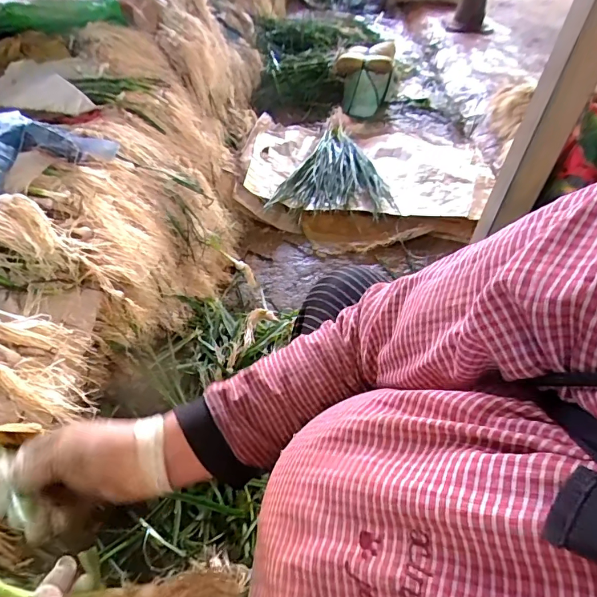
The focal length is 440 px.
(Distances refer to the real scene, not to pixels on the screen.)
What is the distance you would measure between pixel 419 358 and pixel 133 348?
50.0 centimetres

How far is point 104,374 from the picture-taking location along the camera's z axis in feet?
2.075

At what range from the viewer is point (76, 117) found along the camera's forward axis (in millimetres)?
907

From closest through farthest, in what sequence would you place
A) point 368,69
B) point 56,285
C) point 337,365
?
point 337,365 → point 56,285 → point 368,69

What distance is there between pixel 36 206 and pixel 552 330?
0.649 metres

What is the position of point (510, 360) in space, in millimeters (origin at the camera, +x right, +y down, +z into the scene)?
(107, 31, 222)

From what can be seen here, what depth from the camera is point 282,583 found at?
0.822 ft

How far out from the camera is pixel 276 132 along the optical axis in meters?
1.537

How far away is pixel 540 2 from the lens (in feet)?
7.313

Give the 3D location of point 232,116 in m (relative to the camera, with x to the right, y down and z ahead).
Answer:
(-0.213, -0.590, 1.419)

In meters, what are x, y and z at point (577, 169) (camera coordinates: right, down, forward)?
(0.586, -0.271, 0.922)

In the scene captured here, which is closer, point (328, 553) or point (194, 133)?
point (328, 553)

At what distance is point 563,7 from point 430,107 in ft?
3.369

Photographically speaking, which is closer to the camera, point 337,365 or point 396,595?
point 396,595

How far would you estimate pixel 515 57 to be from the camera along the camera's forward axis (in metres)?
2.013

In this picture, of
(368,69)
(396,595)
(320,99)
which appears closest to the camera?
(396,595)

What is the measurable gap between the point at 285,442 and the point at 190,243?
2.265ft

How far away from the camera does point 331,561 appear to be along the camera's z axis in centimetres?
23.6

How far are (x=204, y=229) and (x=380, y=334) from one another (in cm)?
72.6

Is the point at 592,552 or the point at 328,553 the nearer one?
the point at 592,552

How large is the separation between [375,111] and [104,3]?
1.108 metres

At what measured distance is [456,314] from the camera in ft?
0.892

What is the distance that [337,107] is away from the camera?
1.564 meters
